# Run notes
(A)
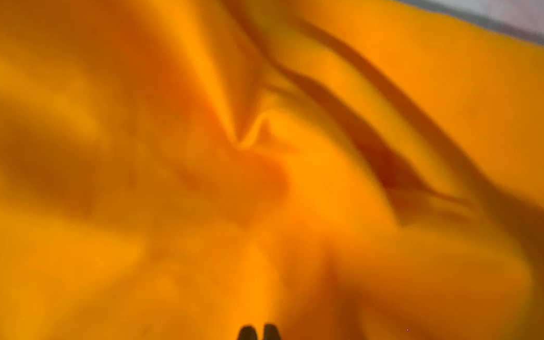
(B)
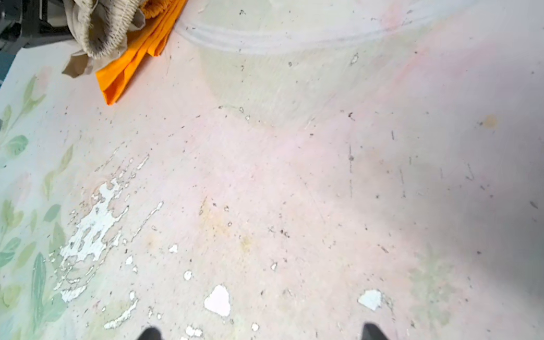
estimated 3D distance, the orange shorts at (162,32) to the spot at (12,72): 322mm.
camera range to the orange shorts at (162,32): 324mm.
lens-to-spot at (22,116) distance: 438mm.
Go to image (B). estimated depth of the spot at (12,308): 352mm.
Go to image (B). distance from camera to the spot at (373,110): 218mm.
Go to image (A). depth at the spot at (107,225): 95mm.
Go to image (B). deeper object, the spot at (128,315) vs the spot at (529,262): The spot at (128,315).
